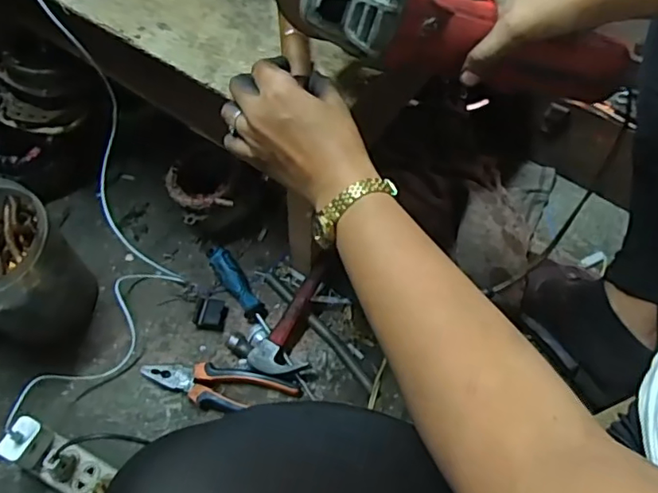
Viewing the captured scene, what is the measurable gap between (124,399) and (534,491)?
563 mm

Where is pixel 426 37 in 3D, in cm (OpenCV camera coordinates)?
(7.1, -15.2, 40.3)

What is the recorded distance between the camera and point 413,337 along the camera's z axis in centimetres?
29.3

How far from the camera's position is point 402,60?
41.2 cm

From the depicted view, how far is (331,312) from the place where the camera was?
723 millimetres

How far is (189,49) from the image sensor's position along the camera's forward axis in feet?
1.600

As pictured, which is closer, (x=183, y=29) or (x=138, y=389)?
(x=183, y=29)

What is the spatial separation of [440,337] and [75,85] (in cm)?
63.3

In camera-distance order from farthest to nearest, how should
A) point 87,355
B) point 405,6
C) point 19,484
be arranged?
point 87,355, point 19,484, point 405,6

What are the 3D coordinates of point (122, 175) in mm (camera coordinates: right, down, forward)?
(-306, -106, 807)

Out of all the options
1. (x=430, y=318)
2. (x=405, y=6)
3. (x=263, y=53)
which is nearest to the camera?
(x=430, y=318)

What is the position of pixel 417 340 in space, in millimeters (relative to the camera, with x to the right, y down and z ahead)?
(46, 49, 290)

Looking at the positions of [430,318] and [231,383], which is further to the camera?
[231,383]

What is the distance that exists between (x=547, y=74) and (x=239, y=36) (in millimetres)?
266

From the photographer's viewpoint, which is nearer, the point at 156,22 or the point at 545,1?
the point at 545,1

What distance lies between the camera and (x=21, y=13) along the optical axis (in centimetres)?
61.4

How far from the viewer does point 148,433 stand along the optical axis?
0.642 meters

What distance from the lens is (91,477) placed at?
0.585 m

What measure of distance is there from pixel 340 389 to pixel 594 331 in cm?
29.8

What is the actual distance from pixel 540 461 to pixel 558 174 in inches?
27.42

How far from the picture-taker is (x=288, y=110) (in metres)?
0.388

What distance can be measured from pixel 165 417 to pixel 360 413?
0.450m

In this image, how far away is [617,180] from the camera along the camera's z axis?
813 mm
